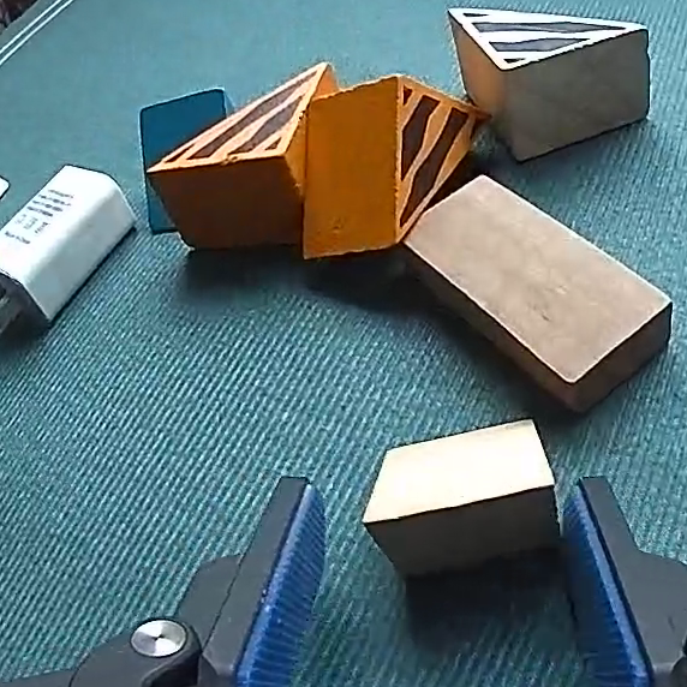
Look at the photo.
After turning this image 90 degrees to the left, is the grey striped wedge in the bottom or top half?
top
Drag the grey striped wedge horizontally toward the nearest side edge of the frame. Which of its sides is at the back, left or right?
left
Suppose the image is a map with north at the top. Is the small wooden block seen at (464, 497) north of the grey striped wedge?
no
